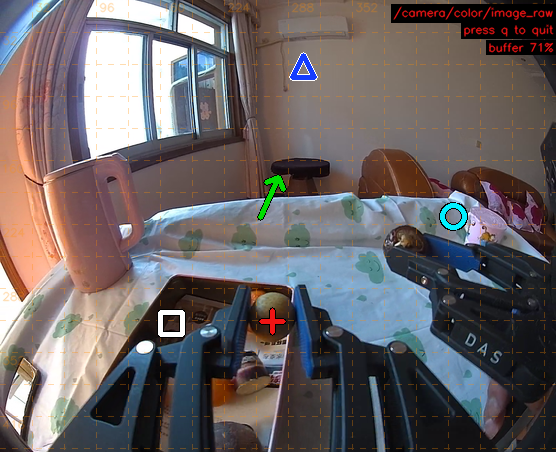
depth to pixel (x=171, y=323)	221 millimetres
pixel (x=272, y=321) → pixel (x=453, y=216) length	504 millimetres
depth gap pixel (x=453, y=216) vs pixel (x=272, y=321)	260 millimetres
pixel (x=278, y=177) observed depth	2422 millimetres
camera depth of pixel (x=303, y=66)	1828 millimetres
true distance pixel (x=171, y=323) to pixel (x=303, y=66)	2650 millimetres
